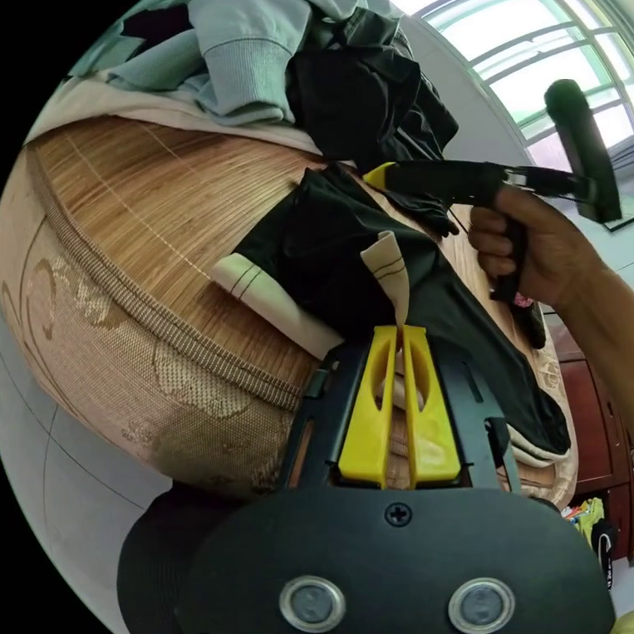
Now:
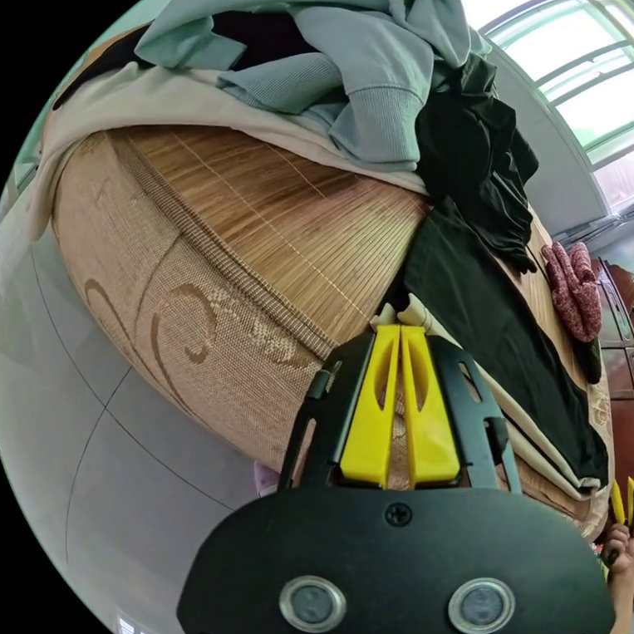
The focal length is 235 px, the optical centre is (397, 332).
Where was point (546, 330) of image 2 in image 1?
[478, 295]
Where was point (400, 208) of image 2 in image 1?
[273, 163]
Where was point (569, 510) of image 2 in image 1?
[529, 479]
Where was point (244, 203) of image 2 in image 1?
[96, 176]
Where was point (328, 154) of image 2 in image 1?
[191, 118]
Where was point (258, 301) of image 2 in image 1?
[83, 263]
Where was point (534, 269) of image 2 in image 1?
[456, 231]
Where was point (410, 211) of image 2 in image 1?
[288, 166]
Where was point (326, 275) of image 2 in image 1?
[155, 228]
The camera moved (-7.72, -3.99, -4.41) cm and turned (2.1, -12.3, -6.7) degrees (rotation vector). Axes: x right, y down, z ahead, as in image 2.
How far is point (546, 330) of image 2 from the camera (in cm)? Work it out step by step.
Match in image 1: (478, 295)
Lens distortion: too large to triangulate
Depth ≈ 58.1 cm
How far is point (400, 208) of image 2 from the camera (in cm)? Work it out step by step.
Match in image 1: (273, 163)
Lens distortion: too large to triangulate
Depth ≈ 28.5 cm
